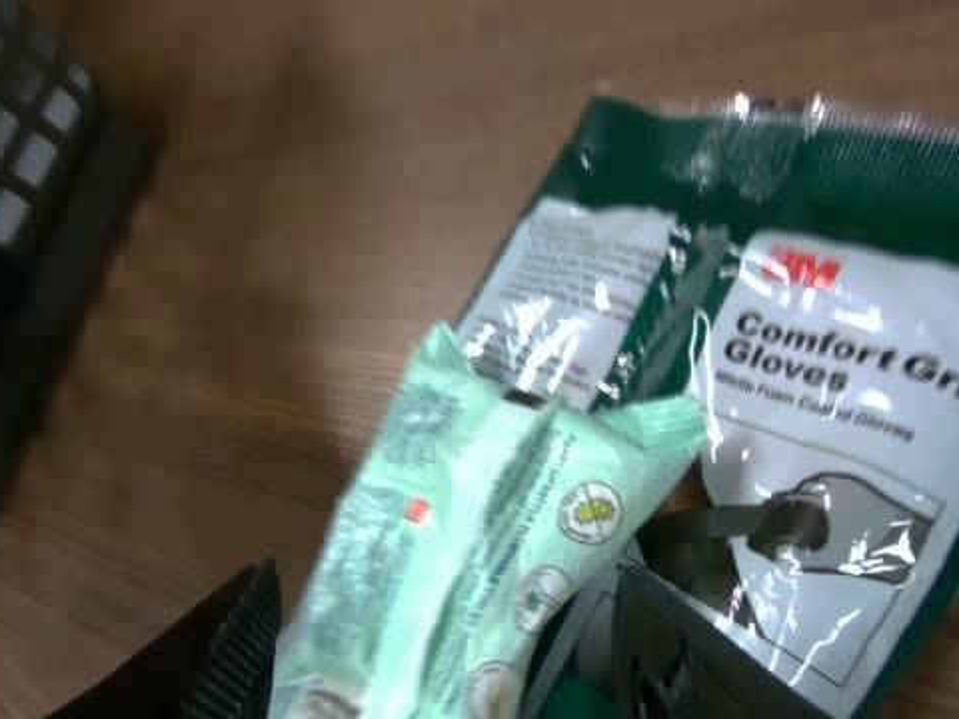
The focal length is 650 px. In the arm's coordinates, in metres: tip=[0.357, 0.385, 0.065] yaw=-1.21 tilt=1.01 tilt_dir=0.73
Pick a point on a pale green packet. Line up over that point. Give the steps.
Pale green packet: at (502, 496)
Spot straight below the gripper: (529, 616)
Gap right in the image ~ -0.005 m
Gap up in the image ~ 0.023 m
Image right, in the arm's axes = (cos(yaw), sin(yaw)) = (cos(-1.21), sin(-1.21)) = (0.353, -0.936)
Image up, in the arm's axes = (-sin(yaw), cos(yaw)) = (0.936, 0.353)
Move = gap right * image right + gap up * image up = -0.005 * (0.353, -0.936) + 0.023 * (0.936, 0.353) = (0.020, 0.013) m
New position = tip + move = (0.357, 0.385) + (0.020, 0.013) = (0.377, 0.398) m
Length of the move = sqrt(0.020**2 + 0.013**2) = 0.024 m
Already lined up (within 0.02 m)? 0.024 >= 0.02, so no
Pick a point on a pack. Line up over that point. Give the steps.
Pack: at (800, 260)
Spot straight below the gripper: (529, 616)
Gap right in the image ~ 0.060 m
Gap up in the image ~ 0.076 m
Image right, in the arm's axes = (cos(yaw), sin(yaw)) = (cos(-1.21), sin(-1.21)) = (0.353, -0.936)
Image up, in the arm's axes = (-sin(yaw), cos(yaw)) = (0.936, 0.353)
Move = gap right * image right + gap up * image up = 0.060 * (0.353, -0.936) + 0.076 * (0.936, 0.353) = (0.092, -0.029) m
New position = tip + move = (0.357, 0.385) + (0.092, -0.029) = (0.449, 0.356) m
Length of the move = sqrt(0.092**2 + (-0.029)**2) = 0.096 m
Already lined up (within 0.02 m)? 0.096 >= 0.02, so no
